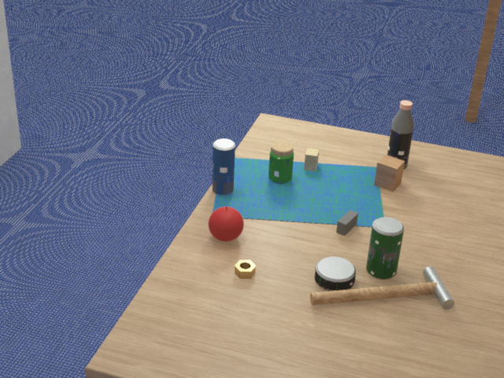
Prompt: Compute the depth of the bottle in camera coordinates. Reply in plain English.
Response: The bottle sits about 2.09m away.

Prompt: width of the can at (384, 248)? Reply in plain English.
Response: About 0.06m.

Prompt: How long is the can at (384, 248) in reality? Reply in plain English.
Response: It measures roughly 0.13m.

